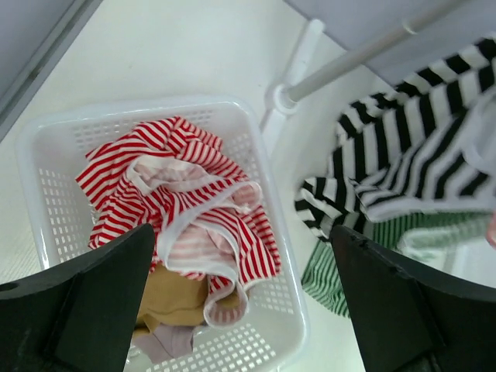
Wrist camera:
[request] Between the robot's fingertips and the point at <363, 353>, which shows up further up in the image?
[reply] the robot's fingertips
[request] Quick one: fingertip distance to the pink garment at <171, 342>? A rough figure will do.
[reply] 30 centimetres
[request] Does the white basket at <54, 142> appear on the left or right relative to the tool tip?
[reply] left
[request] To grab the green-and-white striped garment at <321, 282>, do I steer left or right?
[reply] right
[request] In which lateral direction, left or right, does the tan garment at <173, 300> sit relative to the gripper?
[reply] left
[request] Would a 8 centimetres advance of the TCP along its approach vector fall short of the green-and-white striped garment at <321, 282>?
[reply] yes
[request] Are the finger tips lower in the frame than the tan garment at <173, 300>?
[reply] no
